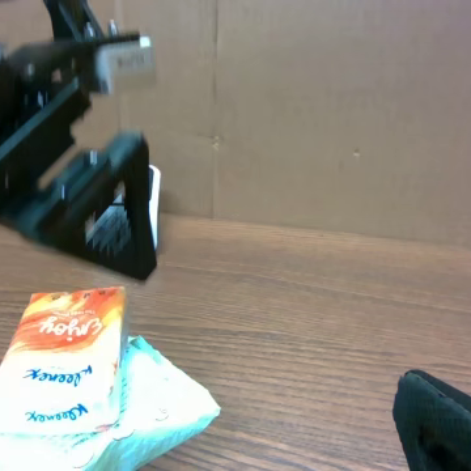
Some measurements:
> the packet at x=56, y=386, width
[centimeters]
5.1 centimetres
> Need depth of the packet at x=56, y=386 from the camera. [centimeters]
17.7 centimetres
